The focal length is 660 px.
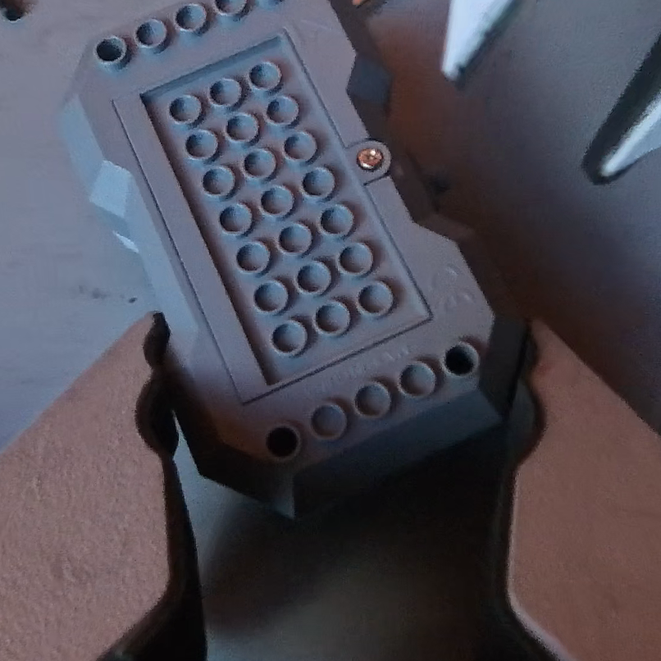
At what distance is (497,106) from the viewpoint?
0.172m

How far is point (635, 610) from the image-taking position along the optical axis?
69mm

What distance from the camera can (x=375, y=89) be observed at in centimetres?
13.4

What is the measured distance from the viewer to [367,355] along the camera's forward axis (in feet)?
0.367

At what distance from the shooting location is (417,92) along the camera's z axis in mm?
173

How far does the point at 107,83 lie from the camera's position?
0.424 feet

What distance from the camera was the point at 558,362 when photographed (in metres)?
0.113

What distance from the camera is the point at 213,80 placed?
0.128m

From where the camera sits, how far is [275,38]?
130 millimetres
